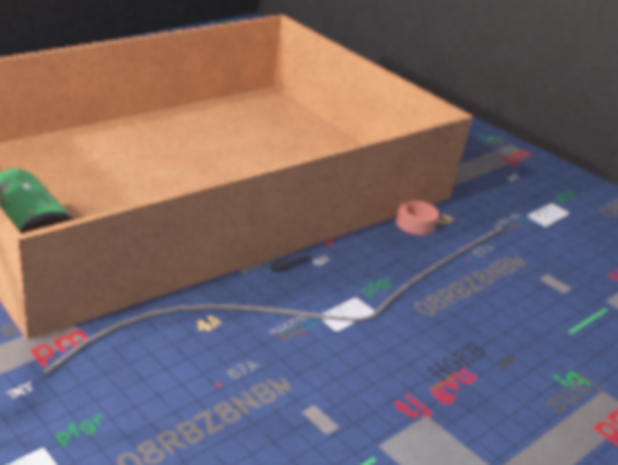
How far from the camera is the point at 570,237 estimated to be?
3.491 ft

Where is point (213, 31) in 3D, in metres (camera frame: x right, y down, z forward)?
(-0.146, -0.301, 1.211)

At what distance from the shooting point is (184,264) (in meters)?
0.848

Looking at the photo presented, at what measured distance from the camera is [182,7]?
4.977 feet

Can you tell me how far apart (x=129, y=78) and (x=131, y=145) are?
4.38 inches

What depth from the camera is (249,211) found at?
871mm

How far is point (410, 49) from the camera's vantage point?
1401 millimetres

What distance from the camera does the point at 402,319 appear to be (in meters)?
0.873

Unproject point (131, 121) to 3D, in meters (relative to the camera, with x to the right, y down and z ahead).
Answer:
(-0.264, -0.165, 1.176)

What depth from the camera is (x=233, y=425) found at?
0.709m

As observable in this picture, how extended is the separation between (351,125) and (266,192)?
38.1 centimetres

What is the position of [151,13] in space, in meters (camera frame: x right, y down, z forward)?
(-0.291, -0.403, 1.474)

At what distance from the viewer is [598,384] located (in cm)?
82.9

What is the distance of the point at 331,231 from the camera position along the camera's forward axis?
3.220 ft
